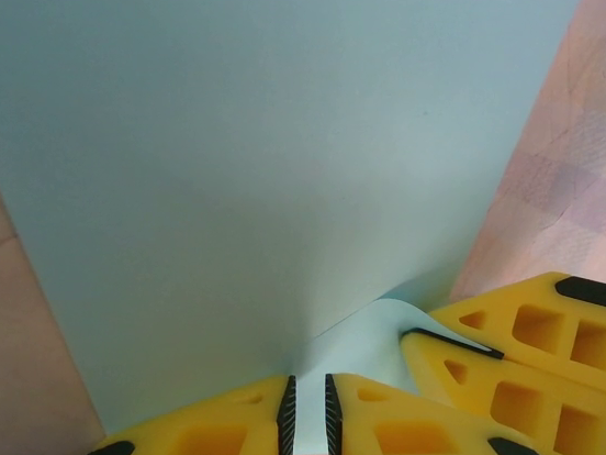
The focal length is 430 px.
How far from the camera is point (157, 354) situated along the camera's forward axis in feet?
0.21

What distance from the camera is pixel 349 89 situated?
6.6cm

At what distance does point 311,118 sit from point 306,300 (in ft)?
0.12

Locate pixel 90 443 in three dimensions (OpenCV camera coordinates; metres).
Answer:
(-0.032, 0.032, 0.063)

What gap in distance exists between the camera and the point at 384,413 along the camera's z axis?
6.9 centimetres

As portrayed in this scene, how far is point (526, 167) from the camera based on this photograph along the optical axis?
13.2 centimetres

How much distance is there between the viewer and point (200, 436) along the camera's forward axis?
6.9 centimetres

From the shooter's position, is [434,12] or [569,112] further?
[569,112]

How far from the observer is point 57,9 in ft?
0.12

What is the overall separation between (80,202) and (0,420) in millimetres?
30

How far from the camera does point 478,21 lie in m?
0.08

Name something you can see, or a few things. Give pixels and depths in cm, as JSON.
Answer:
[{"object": "paper", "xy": [267, 131], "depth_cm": 5.9}]

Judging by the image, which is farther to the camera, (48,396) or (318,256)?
(318,256)

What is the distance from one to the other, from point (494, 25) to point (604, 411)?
0.08m

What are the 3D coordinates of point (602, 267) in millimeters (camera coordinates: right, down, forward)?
(231, 31, 328)

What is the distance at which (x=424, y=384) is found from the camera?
0.355 ft

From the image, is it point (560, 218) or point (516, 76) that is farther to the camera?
point (560, 218)

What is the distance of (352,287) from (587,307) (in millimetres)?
59
